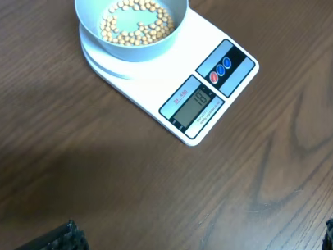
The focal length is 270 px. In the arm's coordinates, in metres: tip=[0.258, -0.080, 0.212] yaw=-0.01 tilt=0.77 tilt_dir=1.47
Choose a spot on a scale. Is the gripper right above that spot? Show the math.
Scale: at (189, 51)
Where the gripper would land: (186, 235)
Offset right in the picture ≈ -0.004 m
Offset up in the picture ≈ 0.229 m
Picture right, in the arm's axes = (cos(yaw), sin(yaw)) = (cos(-0.01), sin(-0.01)) = (1.000, -0.010)
Picture up, in the arm's axes = (-sin(yaw), cos(yaw)) = (0.010, 1.000)
Move = offset right × picture right + offset up × picture up = -0.004 × (1.000, -0.010) + 0.229 × (0.010, 1.000) = (-0.002, 0.229) m
Target = tip + move = (0.258, -0.080) + (-0.002, 0.229) = (0.256, 0.149) m
Length of the move = √((-0.002)² + 0.229²) = 0.229 m
Lined up (within 0.02 m)? 0.229 ≥ 0.02, so no
